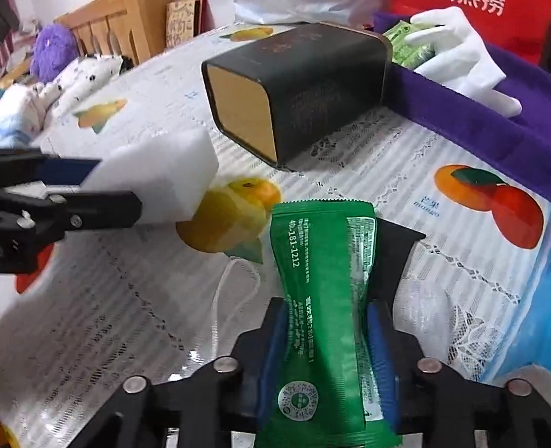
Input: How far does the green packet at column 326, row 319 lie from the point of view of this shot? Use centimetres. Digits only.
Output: 11.4
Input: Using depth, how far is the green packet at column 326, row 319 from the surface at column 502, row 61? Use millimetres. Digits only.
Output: 377
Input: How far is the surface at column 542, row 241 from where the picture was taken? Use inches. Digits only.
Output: 5.2
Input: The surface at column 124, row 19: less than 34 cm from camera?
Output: Nope
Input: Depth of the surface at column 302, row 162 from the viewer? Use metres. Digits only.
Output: 0.199
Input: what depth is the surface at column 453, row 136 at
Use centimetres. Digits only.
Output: 19.5
